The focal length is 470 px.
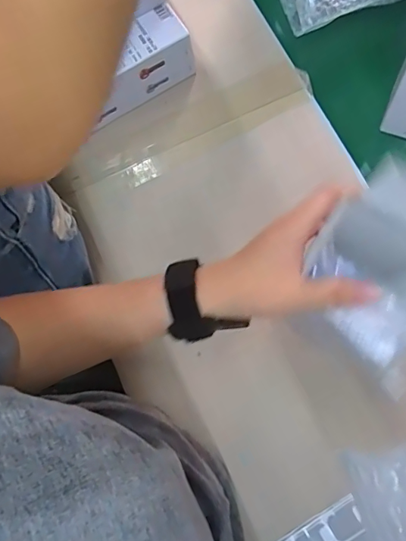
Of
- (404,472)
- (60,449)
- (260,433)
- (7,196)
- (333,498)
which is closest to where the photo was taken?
(60,449)

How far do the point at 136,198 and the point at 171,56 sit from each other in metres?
0.168

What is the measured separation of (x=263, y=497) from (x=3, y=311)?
32.2cm

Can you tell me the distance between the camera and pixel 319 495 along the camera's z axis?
468mm

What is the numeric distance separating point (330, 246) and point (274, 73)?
342 millimetres

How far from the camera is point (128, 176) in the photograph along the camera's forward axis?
54.7 cm

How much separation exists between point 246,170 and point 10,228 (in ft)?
0.925

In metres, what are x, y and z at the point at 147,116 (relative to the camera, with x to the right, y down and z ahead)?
(-0.068, -0.189, 0.565)

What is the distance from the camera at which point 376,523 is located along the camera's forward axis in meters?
0.240

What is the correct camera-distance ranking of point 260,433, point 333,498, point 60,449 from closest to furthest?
point 60,449 < point 333,498 < point 260,433

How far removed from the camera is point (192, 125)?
561mm

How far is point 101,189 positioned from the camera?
54.6cm

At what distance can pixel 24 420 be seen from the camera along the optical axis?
0.646 ft

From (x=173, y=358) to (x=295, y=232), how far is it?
29.3cm

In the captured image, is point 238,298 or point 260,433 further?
point 260,433

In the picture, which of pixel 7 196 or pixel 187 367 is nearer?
pixel 7 196

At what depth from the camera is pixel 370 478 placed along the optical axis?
0.810 feet

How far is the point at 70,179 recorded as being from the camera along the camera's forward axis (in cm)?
53.9

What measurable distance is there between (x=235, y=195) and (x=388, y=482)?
0.372 metres

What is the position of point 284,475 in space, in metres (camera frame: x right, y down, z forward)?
(0.085, 0.211, 0.490)

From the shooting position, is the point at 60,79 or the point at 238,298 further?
the point at 238,298

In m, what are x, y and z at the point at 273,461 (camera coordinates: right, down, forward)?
(0.075, 0.200, 0.500)

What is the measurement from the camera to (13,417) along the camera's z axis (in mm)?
194
